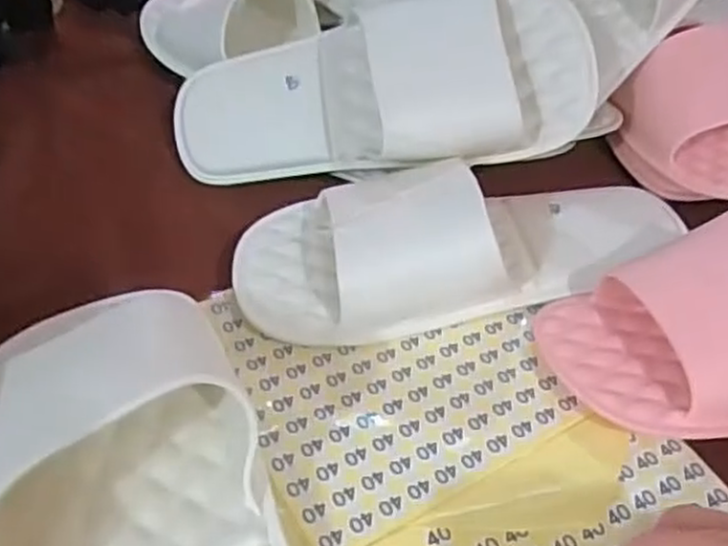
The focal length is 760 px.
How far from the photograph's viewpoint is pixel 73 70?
1.860 feet

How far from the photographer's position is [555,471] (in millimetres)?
321

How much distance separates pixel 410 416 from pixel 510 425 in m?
0.04

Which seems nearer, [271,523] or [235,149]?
[271,523]

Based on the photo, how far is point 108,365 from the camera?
32.5 cm

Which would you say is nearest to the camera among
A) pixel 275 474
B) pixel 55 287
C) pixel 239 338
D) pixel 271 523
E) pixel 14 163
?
pixel 271 523

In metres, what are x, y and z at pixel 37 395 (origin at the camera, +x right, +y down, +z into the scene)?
(-0.128, 0.048, 0.308)

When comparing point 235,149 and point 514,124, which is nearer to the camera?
point 514,124

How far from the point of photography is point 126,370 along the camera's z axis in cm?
32.6

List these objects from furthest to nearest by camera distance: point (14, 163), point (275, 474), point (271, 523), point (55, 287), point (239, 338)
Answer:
point (14, 163) → point (55, 287) → point (239, 338) → point (275, 474) → point (271, 523)

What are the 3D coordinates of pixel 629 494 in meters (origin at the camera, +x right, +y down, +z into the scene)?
(0.112, 0.093, 0.312)

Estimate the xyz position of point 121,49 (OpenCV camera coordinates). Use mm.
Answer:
(-183, -169, 589)

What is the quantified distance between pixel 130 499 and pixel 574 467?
0.598 feet

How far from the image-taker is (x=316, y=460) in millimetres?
329

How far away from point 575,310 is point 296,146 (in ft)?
0.63

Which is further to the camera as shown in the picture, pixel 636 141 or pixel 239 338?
pixel 636 141

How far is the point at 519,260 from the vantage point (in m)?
0.40

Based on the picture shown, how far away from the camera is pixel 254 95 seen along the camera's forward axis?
18.50 inches

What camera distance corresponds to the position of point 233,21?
1.916 ft

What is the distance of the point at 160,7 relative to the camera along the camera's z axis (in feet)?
1.87

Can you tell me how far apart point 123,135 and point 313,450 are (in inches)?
10.80

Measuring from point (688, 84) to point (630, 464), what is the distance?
0.881 ft

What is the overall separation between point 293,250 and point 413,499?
0.15 meters
